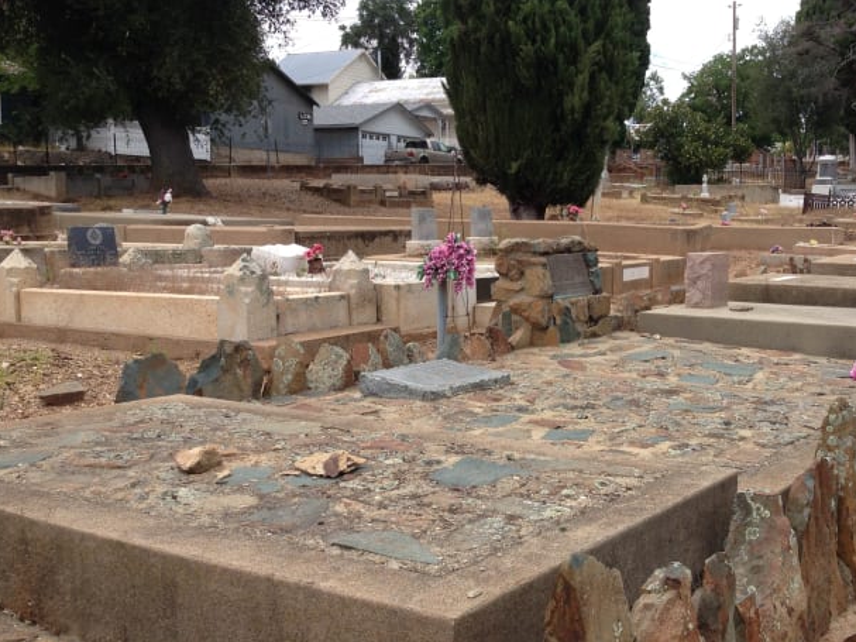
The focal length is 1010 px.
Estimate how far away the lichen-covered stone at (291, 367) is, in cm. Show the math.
Endpoints: (292, 340), (285, 396)
Actual size ≈ 37.1 cm
Size in the image = √((292 − 285)² + (396 − 340)²) = 56 px
Distance from the camera = focal length × actual size ÷ size in the image = 1010 × 37.1 ÷ 56 = 669.1 cm
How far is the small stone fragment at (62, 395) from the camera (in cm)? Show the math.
Endpoints: (39, 401), (86, 388)
Actual size ≈ 34.7 cm
Size in the image = √((86 − 39)² + (401 − 388)²) = 49 px
Distance from the camera = focal length × actual size ÷ size in the image = 1010 × 34.7 ÷ 49 = 715.2 cm
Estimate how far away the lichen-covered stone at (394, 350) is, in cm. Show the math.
Endpoints: (390, 328), (390, 367)
Actual size ≈ 28.2 cm
Size in the image = 367 − 328 = 39 px
Distance from the camera = focal length × actual size ÷ size in the image = 1010 × 28.2 ÷ 39 = 730.3 cm
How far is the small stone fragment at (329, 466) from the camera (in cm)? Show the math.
Endpoints: (294, 468), (366, 461)
Actual size ≈ 28.0 cm
Size in the image = √((366 − 294)² + (468 − 461)²) = 72 px
Distance from the camera = focal length × actual size ÷ size in the image = 1010 × 28.0 ÷ 72 = 392.8 cm
